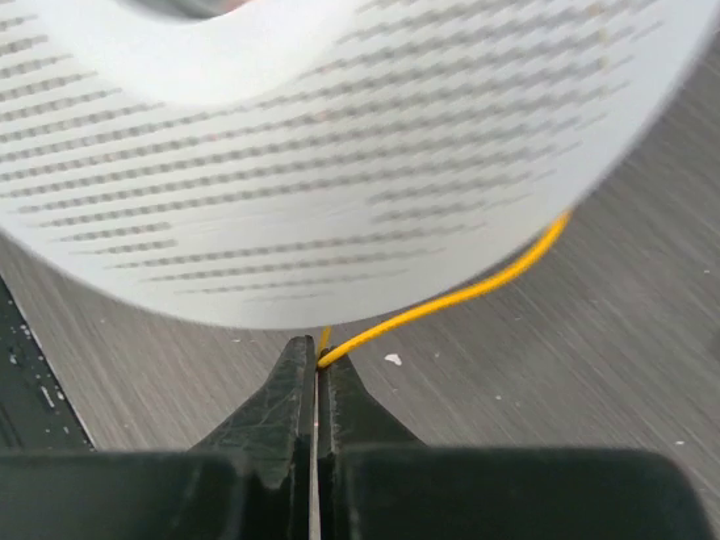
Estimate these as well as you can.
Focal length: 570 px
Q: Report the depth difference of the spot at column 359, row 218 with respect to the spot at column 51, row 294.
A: Depth difference is -281 mm.
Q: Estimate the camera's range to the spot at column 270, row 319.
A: Close to 142 mm.
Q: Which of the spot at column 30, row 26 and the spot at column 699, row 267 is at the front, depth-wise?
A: The spot at column 30, row 26 is nearer the lens.
